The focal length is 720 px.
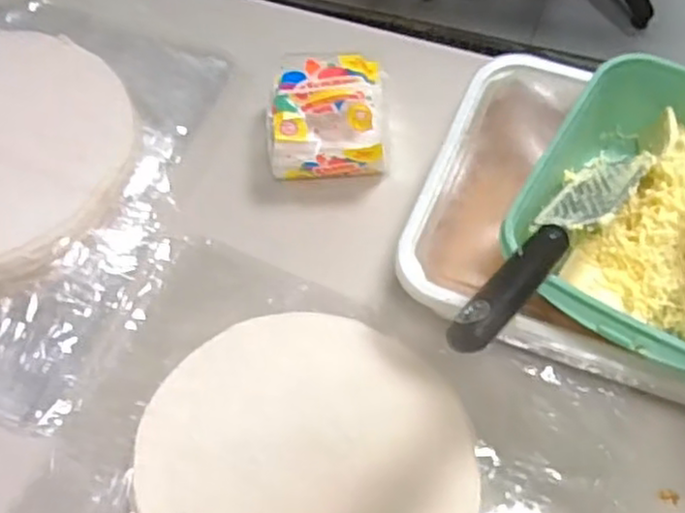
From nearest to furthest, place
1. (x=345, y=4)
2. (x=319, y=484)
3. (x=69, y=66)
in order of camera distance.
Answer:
(x=319, y=484)
(x=69, y=66)
(x=345, y=4)

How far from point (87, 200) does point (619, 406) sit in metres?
0.484

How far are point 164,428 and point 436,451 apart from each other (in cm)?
20.8

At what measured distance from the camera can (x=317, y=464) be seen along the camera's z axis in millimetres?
530

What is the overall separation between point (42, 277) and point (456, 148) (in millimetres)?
370

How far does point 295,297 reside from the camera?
2.041 feet

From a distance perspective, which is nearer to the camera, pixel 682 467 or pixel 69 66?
pixel 682 467

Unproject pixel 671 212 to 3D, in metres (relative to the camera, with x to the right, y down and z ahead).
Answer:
(0.224, -0.030, 0.483)

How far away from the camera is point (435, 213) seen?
55.9 centimetres

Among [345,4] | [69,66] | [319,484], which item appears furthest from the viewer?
[345,4]

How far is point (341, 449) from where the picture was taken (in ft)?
1.752

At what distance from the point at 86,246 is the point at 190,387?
16.8 centimetres

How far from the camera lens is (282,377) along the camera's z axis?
22.61 inches

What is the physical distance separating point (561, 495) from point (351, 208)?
0.306 meters

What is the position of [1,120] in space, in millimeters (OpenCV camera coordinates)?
(-321, -128, 694)

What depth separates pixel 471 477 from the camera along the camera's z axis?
52.4 cm

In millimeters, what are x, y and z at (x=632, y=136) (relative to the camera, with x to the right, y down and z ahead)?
(227, -94, 561)

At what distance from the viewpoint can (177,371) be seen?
58.5 cm

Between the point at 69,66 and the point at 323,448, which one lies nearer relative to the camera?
the point at 323,448

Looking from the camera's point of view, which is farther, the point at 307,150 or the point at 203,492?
the point at 307,150

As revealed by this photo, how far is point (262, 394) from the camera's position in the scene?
1.856ft

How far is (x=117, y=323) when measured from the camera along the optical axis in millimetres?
627

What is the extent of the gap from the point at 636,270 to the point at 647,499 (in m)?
0.179
